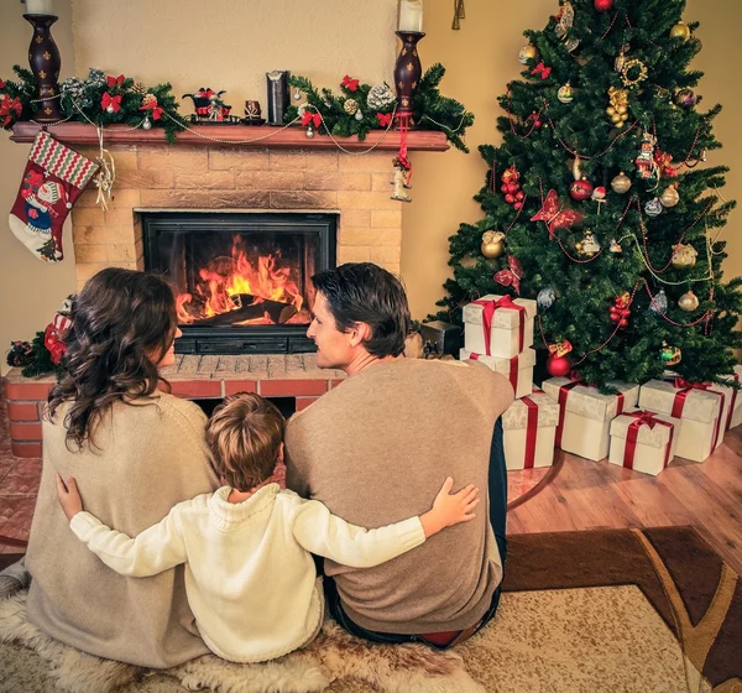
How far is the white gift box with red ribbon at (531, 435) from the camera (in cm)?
306.8
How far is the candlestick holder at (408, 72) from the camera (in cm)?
300.0
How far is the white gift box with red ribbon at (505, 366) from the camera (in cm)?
315.0
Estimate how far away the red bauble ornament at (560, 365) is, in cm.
324.0
